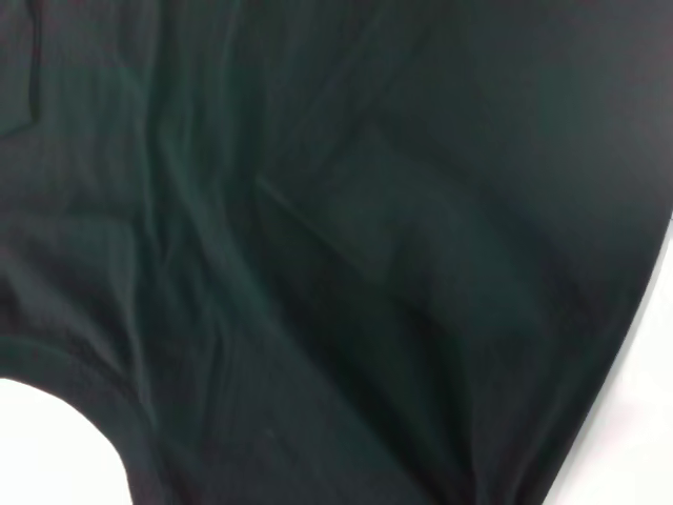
What's the distance to pixel <182, 56> from the camera position?
0.304 metres
What is the depth value of pixel <78, 205>?
0.329 metres
Compared to pixel <419, 161>, how much farther from the lens is pixel <15, 148>?
0.119 metres
please estimate depth for pixel <471, 67>
0.234 metres
Is pixel <267, 85> more than 0.43 metres from where the picture was taken? Reply YES or NO.
NO
Where along the depth axis is pixel <232, 175>, counting from the camera?
0.278 metres
